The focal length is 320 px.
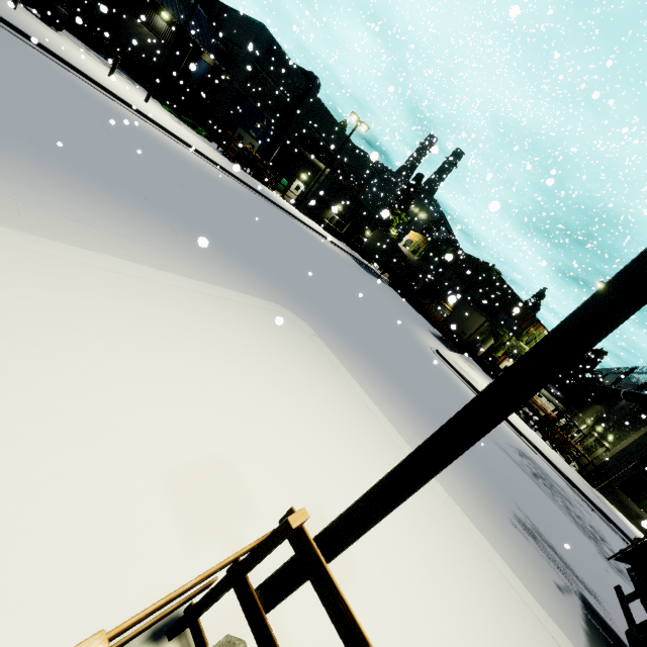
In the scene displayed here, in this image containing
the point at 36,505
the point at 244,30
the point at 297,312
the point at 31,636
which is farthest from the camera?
the point at 244,30

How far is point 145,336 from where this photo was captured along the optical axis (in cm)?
393

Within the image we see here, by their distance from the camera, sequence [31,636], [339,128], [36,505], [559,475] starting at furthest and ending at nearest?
[339,128], [559,475], [36,505], [31,636]

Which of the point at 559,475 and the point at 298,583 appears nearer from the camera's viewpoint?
the point at 298,583

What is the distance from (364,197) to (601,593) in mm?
72161

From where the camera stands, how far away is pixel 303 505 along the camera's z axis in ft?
11.6

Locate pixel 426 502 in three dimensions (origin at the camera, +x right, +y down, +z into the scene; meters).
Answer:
(1.69, 2.95, 5.32)

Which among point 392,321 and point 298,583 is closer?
point 298,583

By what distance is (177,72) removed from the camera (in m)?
32.0

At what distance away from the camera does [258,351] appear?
5.48m

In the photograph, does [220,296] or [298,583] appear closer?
[298,583]

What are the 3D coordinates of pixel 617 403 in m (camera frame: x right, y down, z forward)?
(26.88, 7.36, 29.61)

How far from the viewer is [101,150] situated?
8.84 metres

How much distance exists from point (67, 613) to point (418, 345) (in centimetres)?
1892

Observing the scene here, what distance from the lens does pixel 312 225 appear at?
1214 inches

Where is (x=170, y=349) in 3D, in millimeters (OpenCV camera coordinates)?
(-1910, 322, 4035)

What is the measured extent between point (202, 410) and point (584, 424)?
41.3 m

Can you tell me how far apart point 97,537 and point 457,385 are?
17.9 metres

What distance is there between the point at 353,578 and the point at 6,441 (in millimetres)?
3195

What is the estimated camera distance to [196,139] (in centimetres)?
2269

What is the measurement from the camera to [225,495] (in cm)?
299

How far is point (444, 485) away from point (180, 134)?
21.8 meters

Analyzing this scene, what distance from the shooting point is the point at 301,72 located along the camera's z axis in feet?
110
